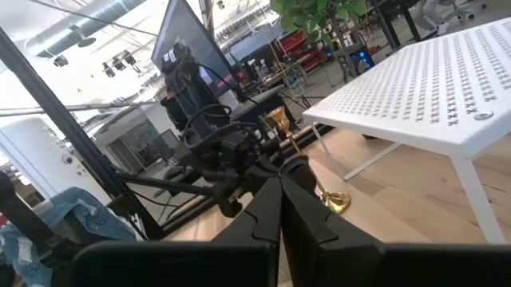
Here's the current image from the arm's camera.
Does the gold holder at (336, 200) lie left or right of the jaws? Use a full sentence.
Relative to the end effector, the gold holder at (336, 200) falls on the right.
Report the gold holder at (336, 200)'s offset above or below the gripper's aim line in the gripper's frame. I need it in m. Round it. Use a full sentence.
The up/down move of the end effector in its own frame that lines it up with the gold holder at (336, 200) is 0.19 m down.
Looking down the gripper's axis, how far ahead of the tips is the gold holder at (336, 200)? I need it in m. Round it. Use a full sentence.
Along where the gripper points, the separation between its tips and the gold holder at (336, 200) is 0.30 m.
